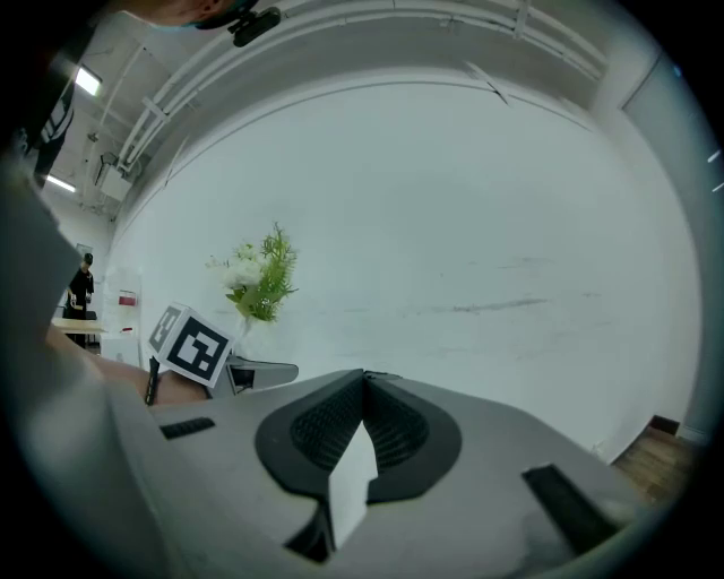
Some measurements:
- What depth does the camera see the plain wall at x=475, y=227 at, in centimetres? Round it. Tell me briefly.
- Roughly 43 cm.
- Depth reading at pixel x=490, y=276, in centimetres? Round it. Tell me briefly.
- 40 cm.
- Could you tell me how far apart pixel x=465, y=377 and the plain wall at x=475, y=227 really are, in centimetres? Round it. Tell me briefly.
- Around 41 cm, point to point.
